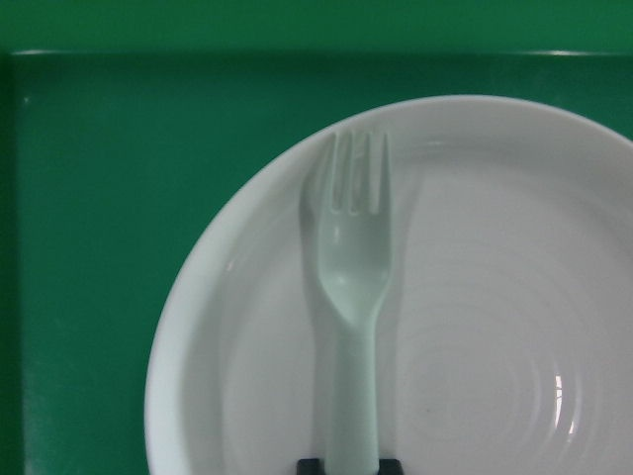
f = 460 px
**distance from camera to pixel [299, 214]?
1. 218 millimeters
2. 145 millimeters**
2

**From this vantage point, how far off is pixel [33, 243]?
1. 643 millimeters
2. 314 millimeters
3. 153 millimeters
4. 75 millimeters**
3

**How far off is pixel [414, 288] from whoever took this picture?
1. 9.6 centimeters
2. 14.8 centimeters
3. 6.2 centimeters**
2

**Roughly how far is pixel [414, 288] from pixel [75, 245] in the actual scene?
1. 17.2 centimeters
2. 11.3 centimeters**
2

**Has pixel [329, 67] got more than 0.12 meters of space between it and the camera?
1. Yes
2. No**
1

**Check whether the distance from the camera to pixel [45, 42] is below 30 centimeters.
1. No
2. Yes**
2

